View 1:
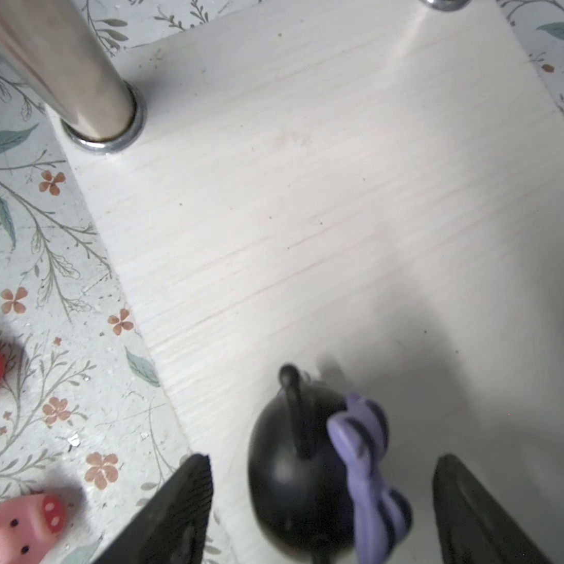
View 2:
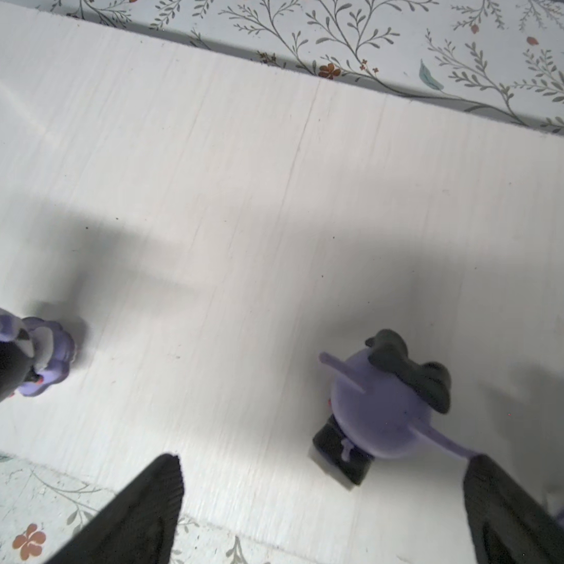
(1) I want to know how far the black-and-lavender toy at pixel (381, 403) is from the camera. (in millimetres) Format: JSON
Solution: {"value_mm": 110}
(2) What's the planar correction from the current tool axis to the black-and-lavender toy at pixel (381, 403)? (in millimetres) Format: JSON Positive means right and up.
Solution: {"right_mm": 19, "up_mm": 4}
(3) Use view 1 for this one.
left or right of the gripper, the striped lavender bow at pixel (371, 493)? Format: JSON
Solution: {"value": "right"}
